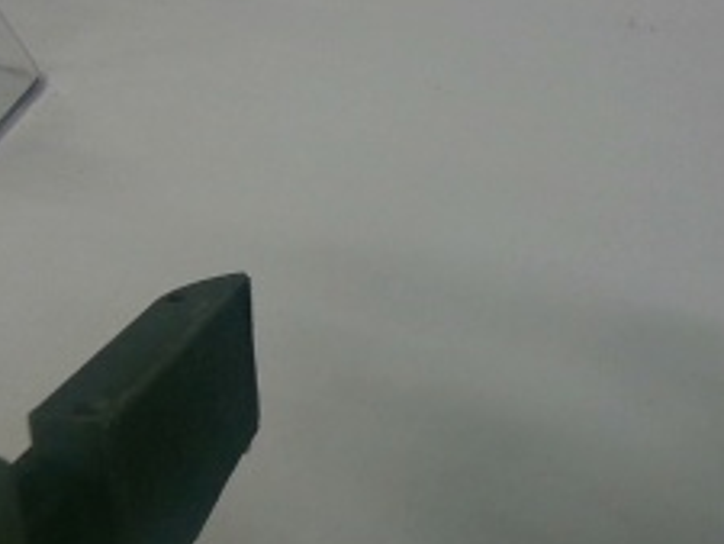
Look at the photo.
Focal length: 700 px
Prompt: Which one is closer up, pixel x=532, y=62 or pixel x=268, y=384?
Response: pixel x=268, y=384

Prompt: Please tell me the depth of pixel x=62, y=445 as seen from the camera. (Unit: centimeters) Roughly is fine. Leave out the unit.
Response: 7

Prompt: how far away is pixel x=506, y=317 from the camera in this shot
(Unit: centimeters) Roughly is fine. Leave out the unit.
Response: 15

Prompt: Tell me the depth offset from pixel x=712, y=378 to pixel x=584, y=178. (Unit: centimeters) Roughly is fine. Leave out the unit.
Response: 3

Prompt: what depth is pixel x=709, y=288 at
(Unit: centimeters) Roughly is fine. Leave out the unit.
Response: 15

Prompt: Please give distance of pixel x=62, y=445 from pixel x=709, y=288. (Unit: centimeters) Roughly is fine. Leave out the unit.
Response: 13

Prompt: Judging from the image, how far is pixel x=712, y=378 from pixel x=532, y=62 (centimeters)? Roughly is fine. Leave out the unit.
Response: 10

